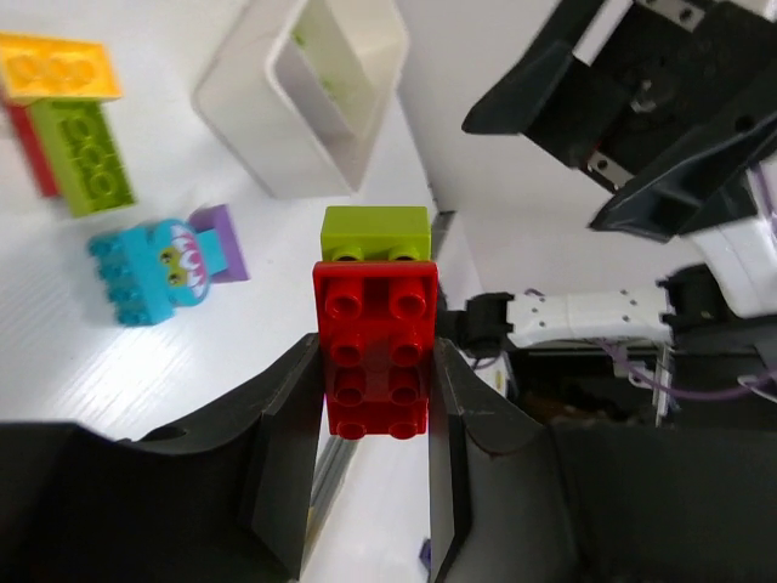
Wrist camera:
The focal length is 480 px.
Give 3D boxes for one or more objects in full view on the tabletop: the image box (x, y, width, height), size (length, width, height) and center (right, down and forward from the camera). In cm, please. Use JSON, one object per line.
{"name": "blue toy block", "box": [89, 205, 159, 122], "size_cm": [9.6, 6.1, 3.2], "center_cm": [-15.6, -2.0, 34.3]}

